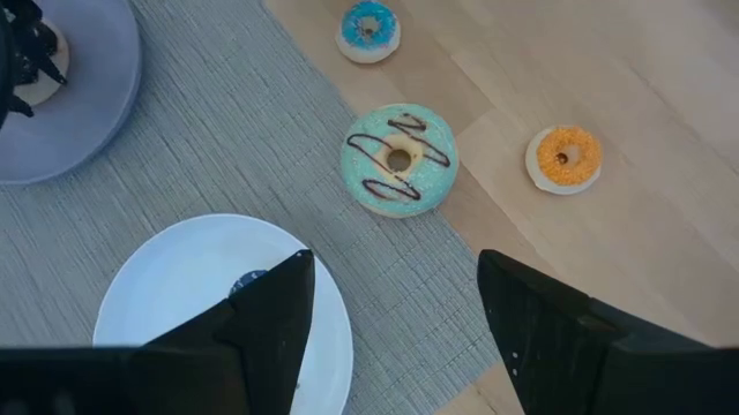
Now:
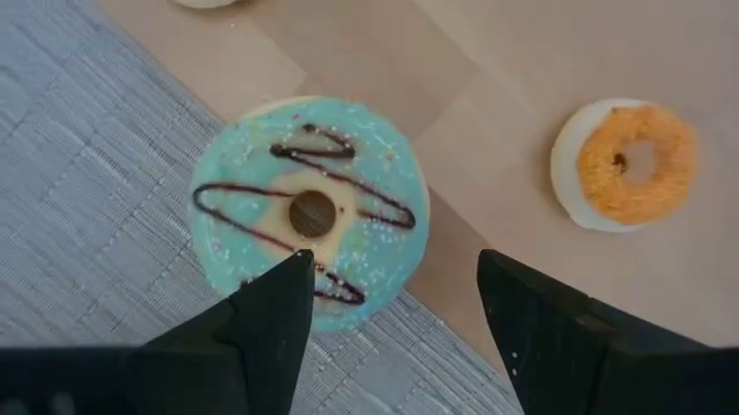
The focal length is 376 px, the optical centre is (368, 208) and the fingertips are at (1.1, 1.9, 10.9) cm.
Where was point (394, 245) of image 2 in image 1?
[438, 172]
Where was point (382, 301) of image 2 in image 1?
[429, 201]
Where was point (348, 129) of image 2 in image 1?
[424, 117]
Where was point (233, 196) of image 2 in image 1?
[367, 140]
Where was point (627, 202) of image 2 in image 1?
[560, 172]
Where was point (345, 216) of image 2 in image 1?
[416, 156]
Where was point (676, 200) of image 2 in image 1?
[587, 174]
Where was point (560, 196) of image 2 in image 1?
[530, 172]
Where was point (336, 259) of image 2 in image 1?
[409, 176]
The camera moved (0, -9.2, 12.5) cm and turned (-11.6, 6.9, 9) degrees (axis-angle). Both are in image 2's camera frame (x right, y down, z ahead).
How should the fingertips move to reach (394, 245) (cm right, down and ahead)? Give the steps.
Same point in image 1: (438, 172)
Lens distortion: small
Corrected for the turn = (438, 172) rotated by (11.6, -6.9, -9) degrees = (381, 86)
Parallax in y = 86 - 245 = -159 px
Pixels from centre = 86 - 208 = -122 px
Depth = (focal length * move down - pixels from centre * move ahead) / parallax = (376 * (-9.2) - (-122) * 12.5) / (-159) = (-3459.2 - (-1525)) / (-159) = -1934.2 / (-159) = 12.2 cm
Right of the camera = (x - centre x) * depth / focal length = (394 - 368) * 12.2 / 376 = 0.8 cm
Down from the camera = (y - centre y) * depth / focal length = (245 - 208) * 12.2 / 376 = 1.2 cm
From the fingertips = (right, down, depth) - fingertips = (0.8, 1.2, 12.2) - (1.1, 1.9, 10.9) = (-0.3, -0.7, 1.3) cm
Between the fingers? maybe
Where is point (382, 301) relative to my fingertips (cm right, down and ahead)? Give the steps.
Same point in image 1: (429, 201)
Lens distortion: small
Corrected for the turn = (429, 201) rotated by (11.6, -6.9, -9) degrees = (376, 118)
Parallax in y = 118 - 301 = -183 px
Pixels from centre = 118 - 208 = -90 px
Depth = (focal length * move down - pixels from centre * move ahead) / parallax = (376 * (-9.2) - (-90) * 12.5) / (-183) = (-3459.2 - (-1125)) / (-183) = -2334.2 / (-183) = 12.8 cm
Right of the camera = (x - centre x) * depth / focal length = (382 - 368) * 12.8 / 376 = 0.5 cm
Down from the camera = (y - centre y) * depth / focal length = (301 - 208) * 12.8 / 376 = 3.2 cm
From the fingertips = (right, down, depth) - fingertips = (0.5, 3.2, 12.8) - (1.1, 1.9, 10.9) = (-0.6, 1.3, 1.9) cm
Between the fingers? no
